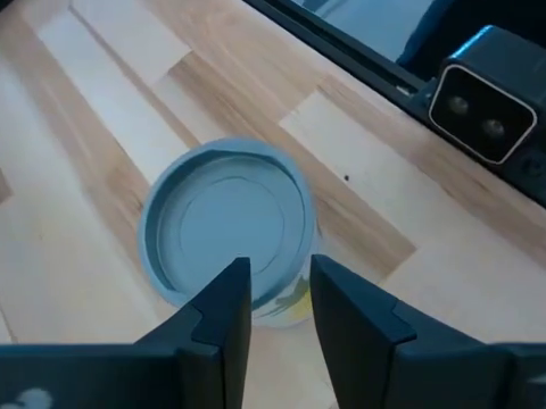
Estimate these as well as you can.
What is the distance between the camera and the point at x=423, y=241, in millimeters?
185 millimeters
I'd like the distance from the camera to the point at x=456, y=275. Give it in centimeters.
17.6 centimeters
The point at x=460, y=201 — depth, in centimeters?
18.8 centimeters
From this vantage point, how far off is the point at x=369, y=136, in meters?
0.212 meters
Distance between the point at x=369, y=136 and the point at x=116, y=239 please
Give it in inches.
6.5 inches
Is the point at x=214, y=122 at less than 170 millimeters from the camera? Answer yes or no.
no
